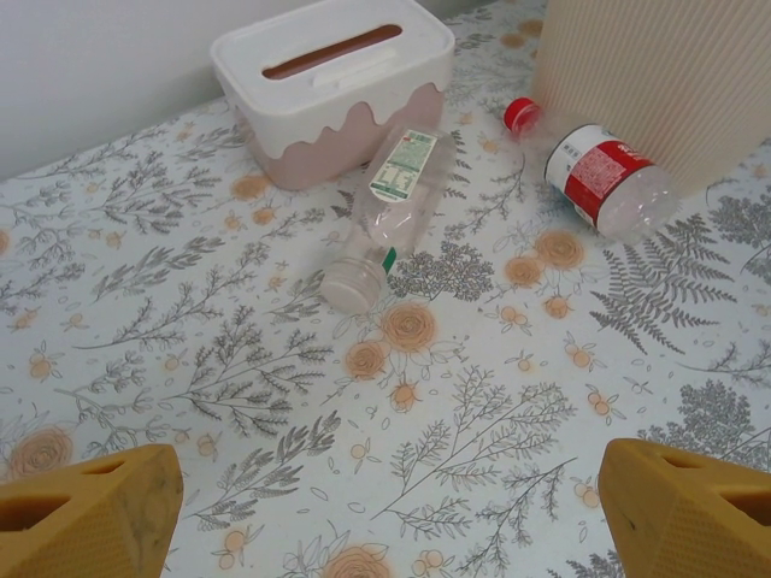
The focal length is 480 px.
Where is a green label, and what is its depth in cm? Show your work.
Position in the image: (392, 186)
Endpoints: (388, 158), (419, 174)
Apparent size = √((419 − 388)² + (174 − 158)²) = 35 px
True size ≈ 2.8 cm
Depth = focal length × true size ÷ apparent size = 480 × 2.8 ÷ 35 = 38.4 cm
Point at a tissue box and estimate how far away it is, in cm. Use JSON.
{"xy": [319, 78], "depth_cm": 37.4}
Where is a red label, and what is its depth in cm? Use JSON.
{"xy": [611, 161], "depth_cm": 35.3}
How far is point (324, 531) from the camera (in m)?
0.287
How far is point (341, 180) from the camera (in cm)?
43.6
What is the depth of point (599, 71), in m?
0.385
